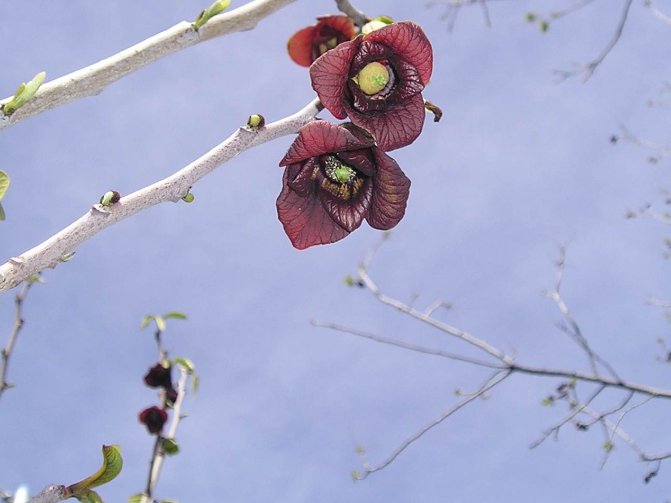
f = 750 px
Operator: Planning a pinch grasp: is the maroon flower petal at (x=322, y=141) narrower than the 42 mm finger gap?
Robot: Yes.
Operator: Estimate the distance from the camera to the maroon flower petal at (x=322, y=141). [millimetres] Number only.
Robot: 211
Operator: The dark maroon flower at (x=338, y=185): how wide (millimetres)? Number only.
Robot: 38
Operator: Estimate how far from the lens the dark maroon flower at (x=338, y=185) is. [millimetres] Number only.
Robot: 227
